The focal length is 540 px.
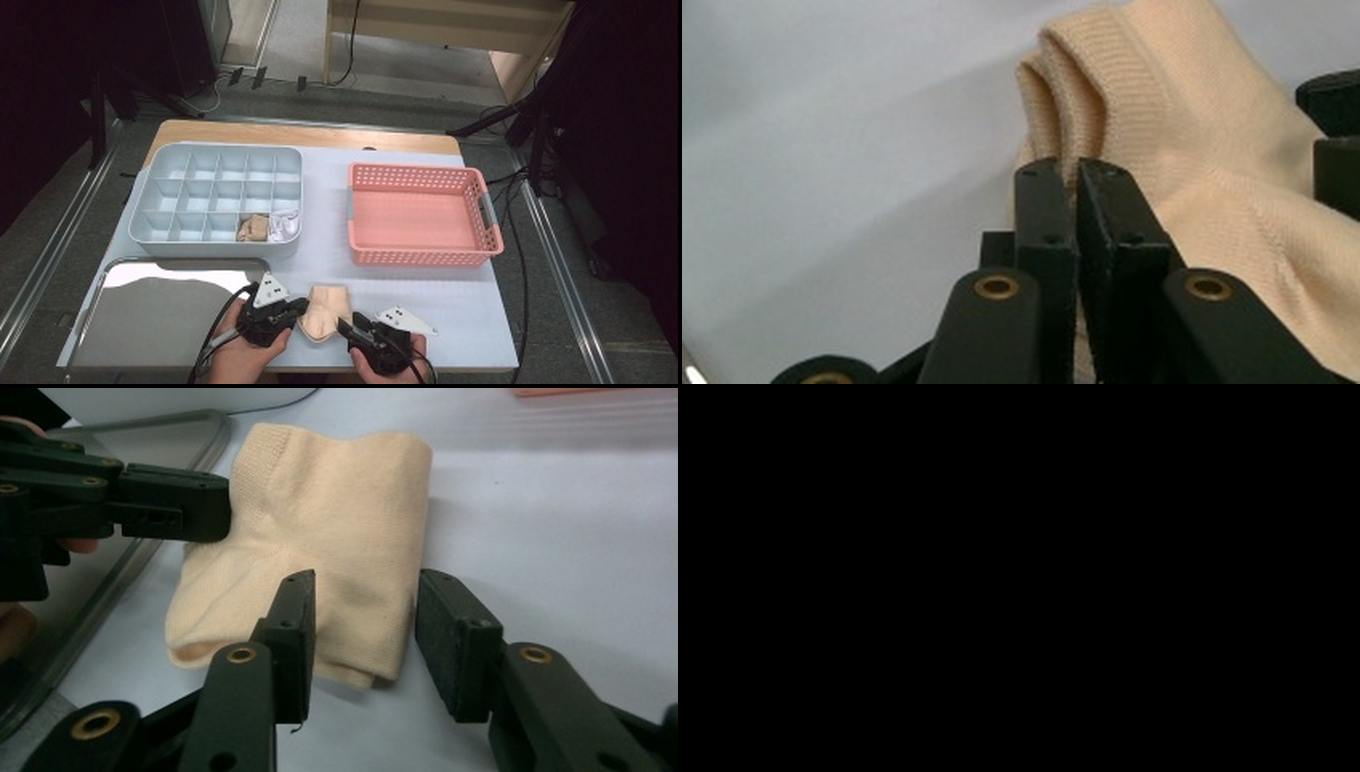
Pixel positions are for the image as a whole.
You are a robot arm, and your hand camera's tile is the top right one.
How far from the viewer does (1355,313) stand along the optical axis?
3.89 inches

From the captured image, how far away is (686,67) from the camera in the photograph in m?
0.129

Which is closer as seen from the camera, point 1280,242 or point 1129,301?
point 1129,301

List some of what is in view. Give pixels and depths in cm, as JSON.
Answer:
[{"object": "sock", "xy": [1220, 185], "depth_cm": 11.2}]

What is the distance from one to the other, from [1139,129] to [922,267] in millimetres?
55

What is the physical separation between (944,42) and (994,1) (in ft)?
0.080

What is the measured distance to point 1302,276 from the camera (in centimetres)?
10.1

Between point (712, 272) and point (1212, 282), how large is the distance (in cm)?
9.6

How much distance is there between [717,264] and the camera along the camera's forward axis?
0.356 feet

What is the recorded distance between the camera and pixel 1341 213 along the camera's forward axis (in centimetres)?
11.3

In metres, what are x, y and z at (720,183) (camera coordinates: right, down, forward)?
(-0.066, -0.002, 0.117)

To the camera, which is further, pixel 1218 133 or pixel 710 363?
pixel 1218 133

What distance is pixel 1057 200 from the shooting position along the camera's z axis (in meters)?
0.089

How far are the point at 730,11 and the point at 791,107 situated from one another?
0.115 feet

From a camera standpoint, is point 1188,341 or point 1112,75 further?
point 1112,75

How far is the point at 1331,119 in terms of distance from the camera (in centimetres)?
15.3

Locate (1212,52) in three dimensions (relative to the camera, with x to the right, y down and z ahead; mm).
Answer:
(46, -34, 130)

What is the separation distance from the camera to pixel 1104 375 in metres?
0.081
